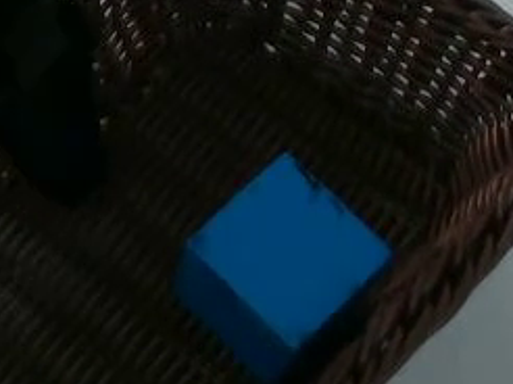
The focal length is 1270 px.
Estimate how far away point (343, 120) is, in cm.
50.8
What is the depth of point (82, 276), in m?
0.47
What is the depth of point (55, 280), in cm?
47.2
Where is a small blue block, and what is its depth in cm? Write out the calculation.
Pixel: (282, 253)
Opposite edges: (215, 330), (338, 199)
Apparent size = sqrt((338 - 215)**2 + (330 - 199)**2) = 180 px
Actual size ~ 6.3 cm
Distance = focal length * actual size / apparent size = 1270 * 6.3 / 180 = 44.5 cm
